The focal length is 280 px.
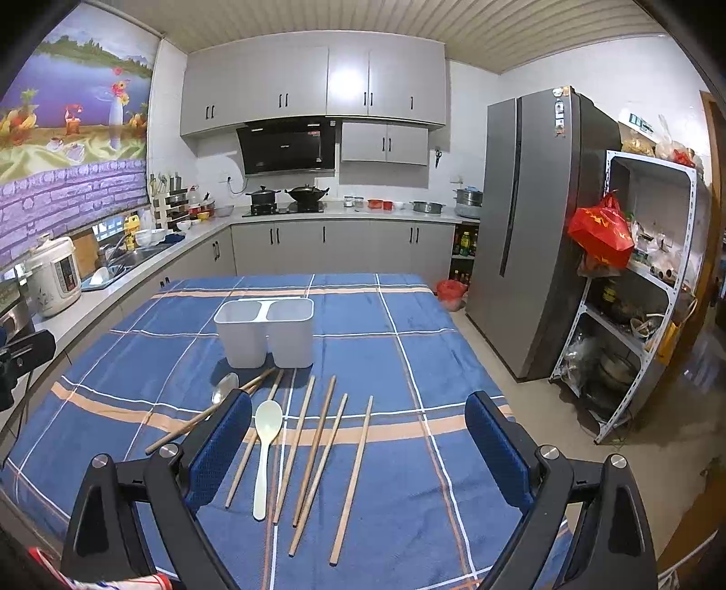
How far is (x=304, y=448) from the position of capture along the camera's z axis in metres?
0.301

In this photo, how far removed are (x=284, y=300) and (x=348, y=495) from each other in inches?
12.24

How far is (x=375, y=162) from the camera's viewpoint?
246.8 centimetres

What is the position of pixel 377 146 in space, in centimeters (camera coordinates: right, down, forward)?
(16.6, -149.5, 216.2)

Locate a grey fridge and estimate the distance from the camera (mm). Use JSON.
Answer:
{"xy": [539, 227], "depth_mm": 1244}

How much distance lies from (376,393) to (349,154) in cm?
235.9

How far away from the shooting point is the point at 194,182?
7.461 feet

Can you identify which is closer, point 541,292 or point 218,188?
point 541,292

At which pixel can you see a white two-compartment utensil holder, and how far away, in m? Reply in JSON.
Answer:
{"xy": [266, 332], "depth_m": 0.396}

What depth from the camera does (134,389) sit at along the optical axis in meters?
0.343

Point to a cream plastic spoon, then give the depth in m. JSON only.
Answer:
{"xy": [266, 440], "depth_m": 0.302}

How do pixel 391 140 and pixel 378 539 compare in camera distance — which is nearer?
pixel 378 539

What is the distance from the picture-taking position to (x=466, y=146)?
242.9 cm

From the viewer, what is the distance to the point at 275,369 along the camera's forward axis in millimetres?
432

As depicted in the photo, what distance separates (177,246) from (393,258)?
173.5 cm

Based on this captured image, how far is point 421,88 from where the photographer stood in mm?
1832

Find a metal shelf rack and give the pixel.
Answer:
(645, 290)

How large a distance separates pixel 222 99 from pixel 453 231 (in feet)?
8.063

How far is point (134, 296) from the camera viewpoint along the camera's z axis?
0.912 metres

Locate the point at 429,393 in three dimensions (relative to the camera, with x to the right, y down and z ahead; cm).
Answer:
(10.4, 11.7, 39.0)

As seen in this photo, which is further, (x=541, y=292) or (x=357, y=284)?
(x=541, y=292)

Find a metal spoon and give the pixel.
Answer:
[223, 388]
